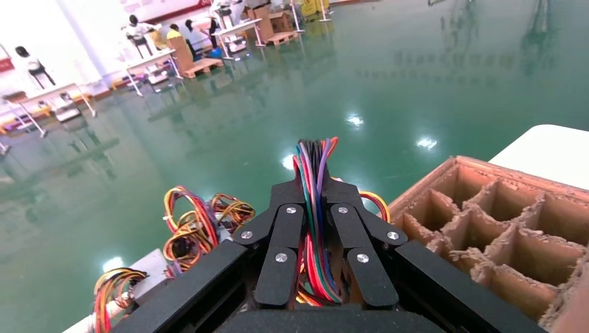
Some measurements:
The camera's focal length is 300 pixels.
### Compute the depth of the point at (468, 218) in camera coordinates. [inches] Round it. Digits only.
21

### What's the range from the camera to the point at (548, 261), in inches? Round it. Digits only.
18

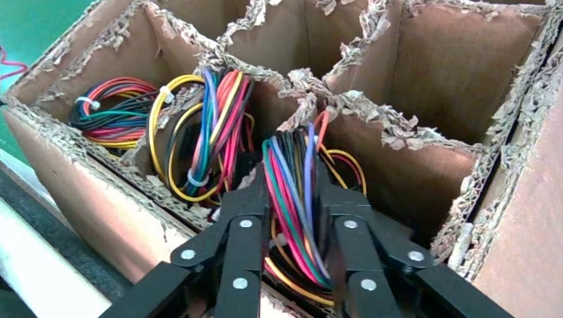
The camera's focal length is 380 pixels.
### Compute the depth of the point at (380, 1) in camera coordinates. [inches] Round it. Digits only.
9

### What's the range from the camera to the point at (417, 93), in inches? Round it. Digits only.
11

